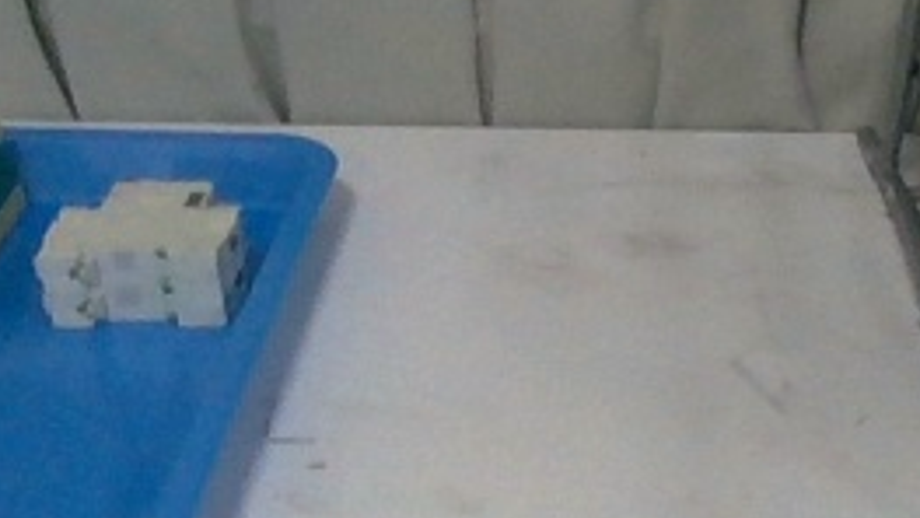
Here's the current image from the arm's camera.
To slide the white blocky component at pixel <155, 253> toward the centre of the photo, which side of it should you push on, left or right?
left
Starting at the middle of the photo, does the path to the white blocky component at pixel <155, 253> head towards or away from the right border?
away from
